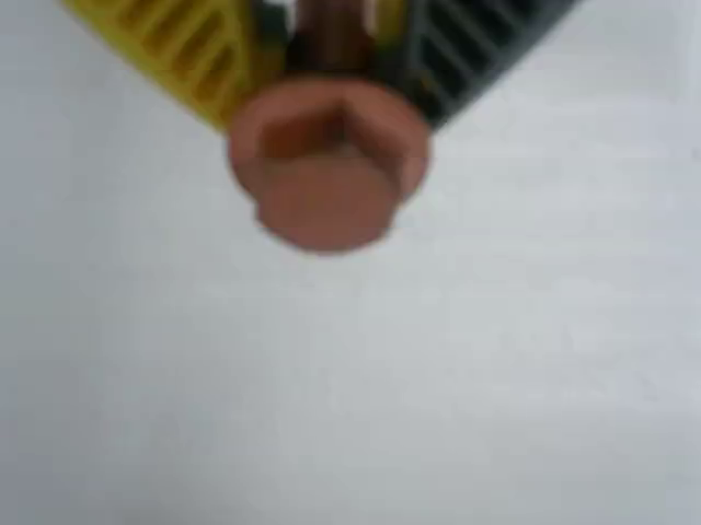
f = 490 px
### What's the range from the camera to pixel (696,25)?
around 26.1 cm

